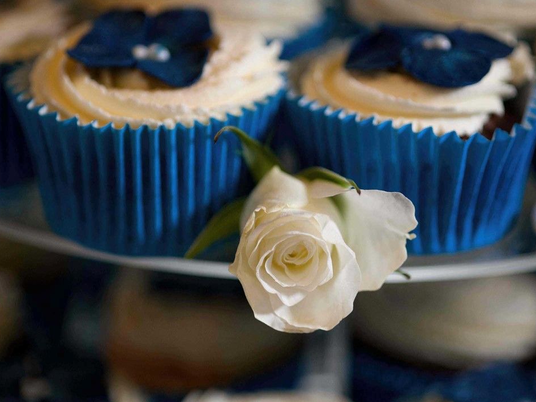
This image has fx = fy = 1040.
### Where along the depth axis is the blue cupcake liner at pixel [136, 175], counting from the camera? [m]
0.257 m, roughly.

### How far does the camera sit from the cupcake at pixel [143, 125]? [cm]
About 24.8 cm.

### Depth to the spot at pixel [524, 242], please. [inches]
About 10.7 in from the camera.

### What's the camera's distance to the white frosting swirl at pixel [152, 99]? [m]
Approximately 0.253 m.

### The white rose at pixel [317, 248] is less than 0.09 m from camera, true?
Nope.

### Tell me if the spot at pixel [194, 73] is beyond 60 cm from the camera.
Nope.

